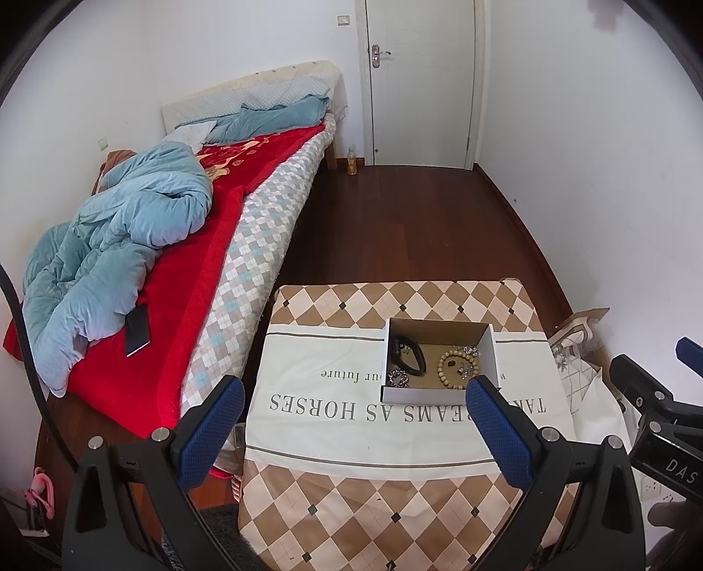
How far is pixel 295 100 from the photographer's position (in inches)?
61.14

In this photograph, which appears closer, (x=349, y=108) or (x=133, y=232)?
(x=133, y=232)

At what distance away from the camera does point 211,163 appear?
122.5 centimetres

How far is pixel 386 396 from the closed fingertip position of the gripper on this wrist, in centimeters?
28.6

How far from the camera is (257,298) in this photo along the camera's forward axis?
60.0 cm

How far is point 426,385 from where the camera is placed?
42.5cm

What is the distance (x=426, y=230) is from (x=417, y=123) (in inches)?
41.56

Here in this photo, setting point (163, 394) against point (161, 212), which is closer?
point (163, 394)

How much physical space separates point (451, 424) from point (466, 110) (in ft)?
7.22

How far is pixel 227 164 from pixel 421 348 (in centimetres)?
127.6

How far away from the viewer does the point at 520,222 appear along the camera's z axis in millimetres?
1377

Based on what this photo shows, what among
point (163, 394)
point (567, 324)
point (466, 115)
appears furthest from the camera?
point (466, 115)

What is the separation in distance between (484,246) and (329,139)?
1.10m

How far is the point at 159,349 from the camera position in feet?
1.40

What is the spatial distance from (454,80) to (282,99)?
129.6 centimetres

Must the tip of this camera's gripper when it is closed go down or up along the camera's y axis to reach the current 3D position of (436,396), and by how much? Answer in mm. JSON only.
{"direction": "down", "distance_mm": 113}

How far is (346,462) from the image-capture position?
0.35 metres

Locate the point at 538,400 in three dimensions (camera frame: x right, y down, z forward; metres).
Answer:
(0.335, 0.186, 0.378)

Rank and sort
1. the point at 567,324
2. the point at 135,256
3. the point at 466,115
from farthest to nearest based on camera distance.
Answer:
the point at 466,115
the point at 567,324
the point at 135,256

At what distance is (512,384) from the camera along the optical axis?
406mm

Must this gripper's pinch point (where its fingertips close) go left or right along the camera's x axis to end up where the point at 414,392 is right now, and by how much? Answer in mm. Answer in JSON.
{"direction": "right", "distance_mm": 88}

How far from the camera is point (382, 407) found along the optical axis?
406 mm

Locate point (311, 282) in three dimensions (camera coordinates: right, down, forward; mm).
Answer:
(-192, -69, 1224)

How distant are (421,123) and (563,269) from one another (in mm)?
1530

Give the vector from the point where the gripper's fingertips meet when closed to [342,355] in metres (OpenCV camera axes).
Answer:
(-0.020, 0.068, 0.343)

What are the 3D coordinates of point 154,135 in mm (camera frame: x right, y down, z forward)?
(-1790, -1455, 1588)

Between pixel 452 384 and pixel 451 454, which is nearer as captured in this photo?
pixel 451 454
